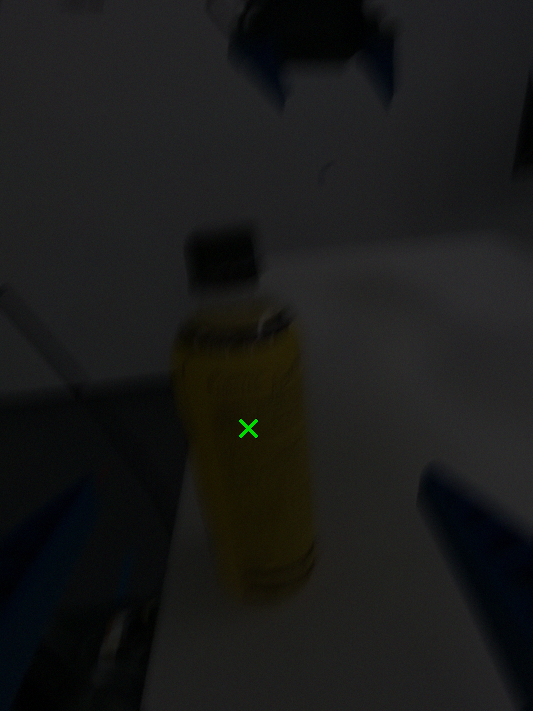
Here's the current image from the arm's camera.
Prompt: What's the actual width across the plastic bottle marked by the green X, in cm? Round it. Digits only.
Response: 6

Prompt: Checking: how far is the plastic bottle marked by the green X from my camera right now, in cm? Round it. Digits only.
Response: 19

